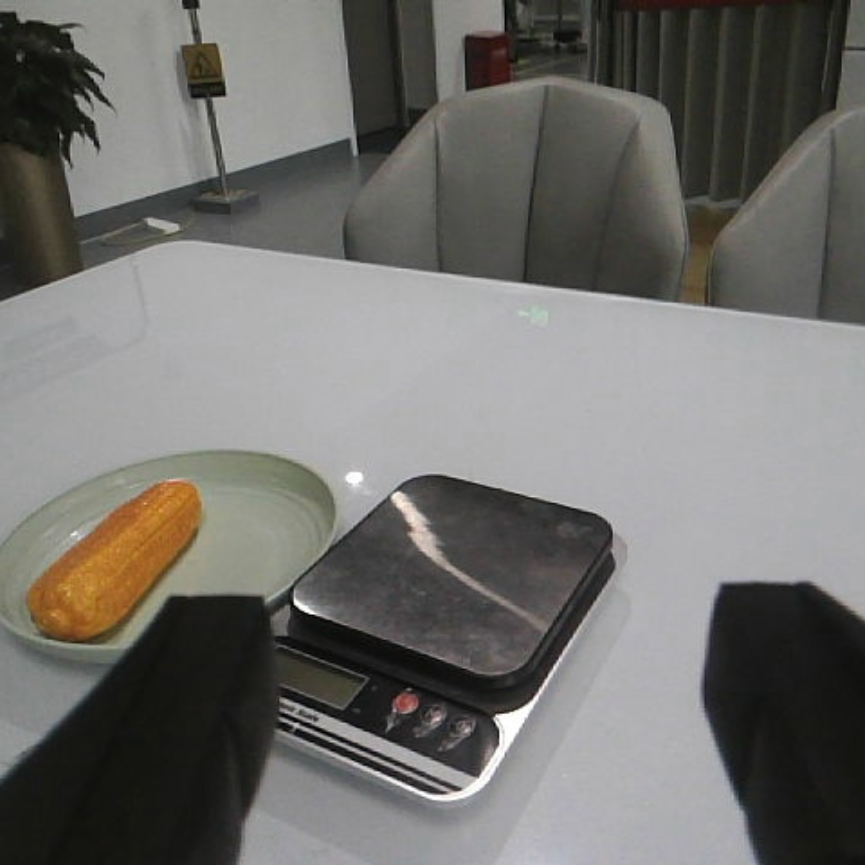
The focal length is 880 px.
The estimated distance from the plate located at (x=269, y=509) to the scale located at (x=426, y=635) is 19.7 cm.
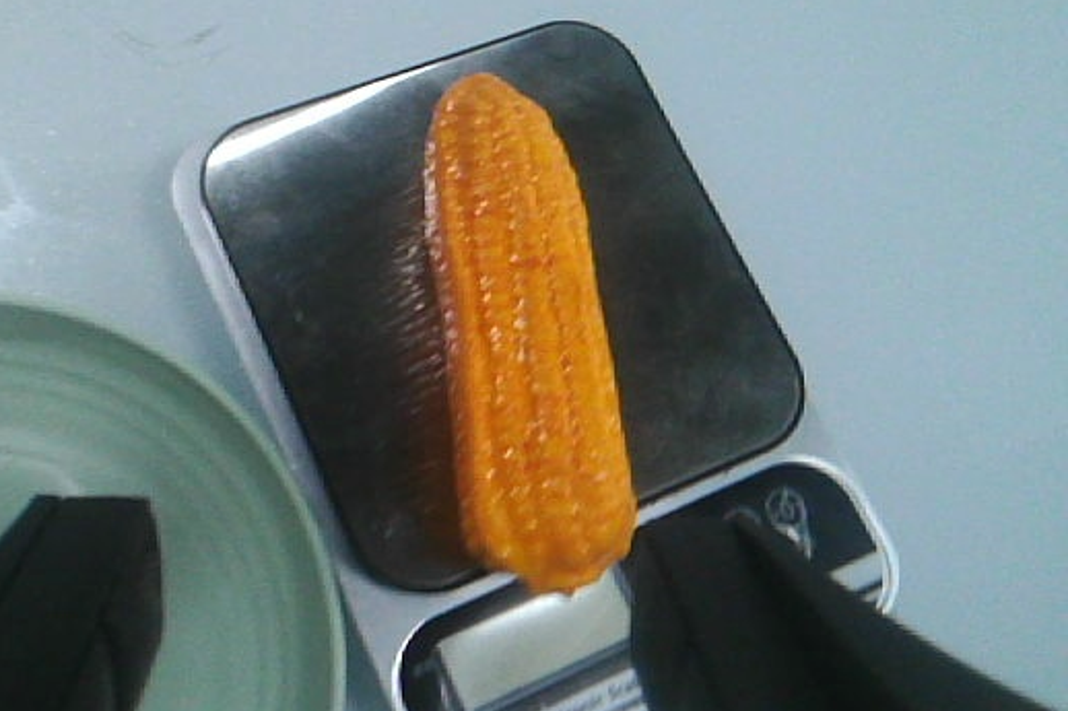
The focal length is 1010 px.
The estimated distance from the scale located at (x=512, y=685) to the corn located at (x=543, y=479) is 6.9 cm.
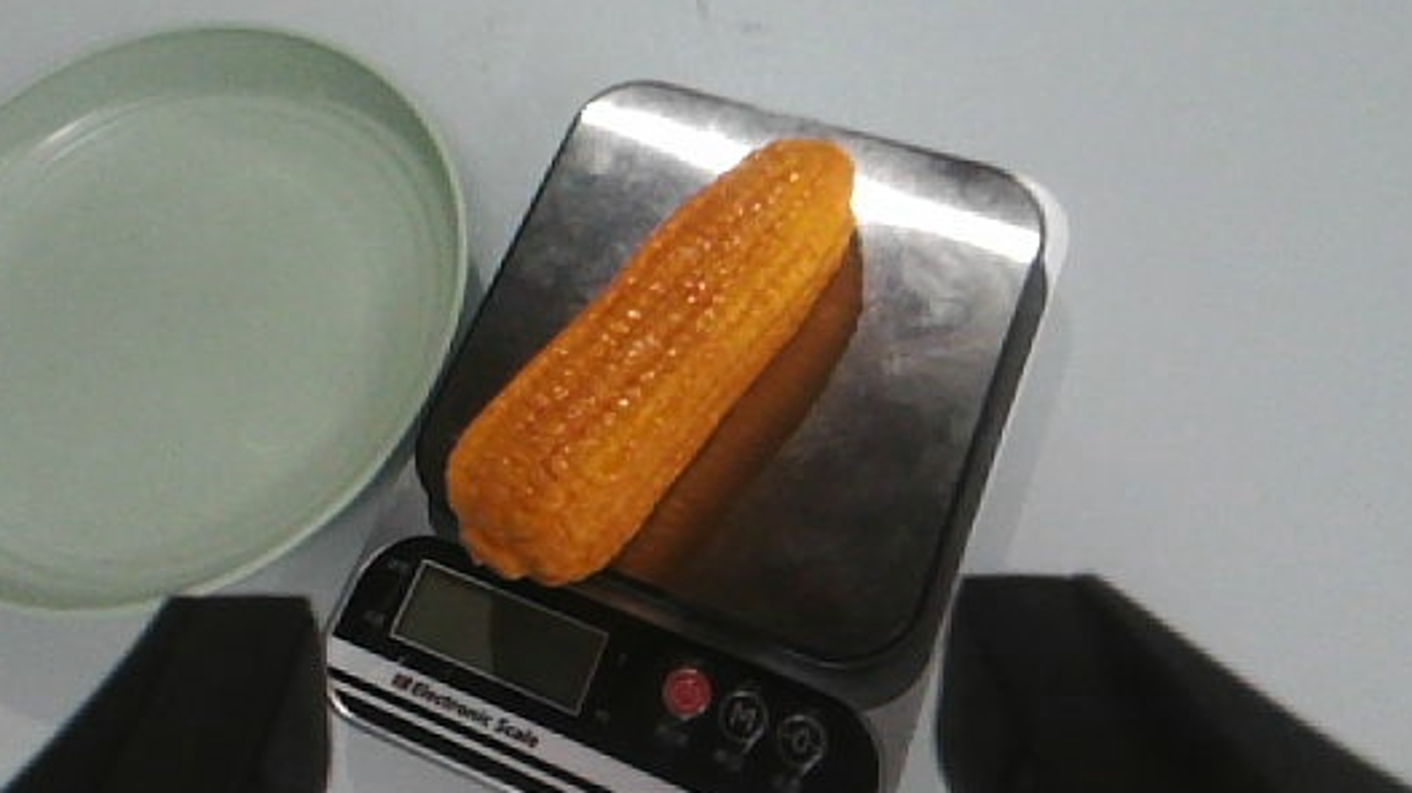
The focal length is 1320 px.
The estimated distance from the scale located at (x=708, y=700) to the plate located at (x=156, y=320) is 21.1 cm.
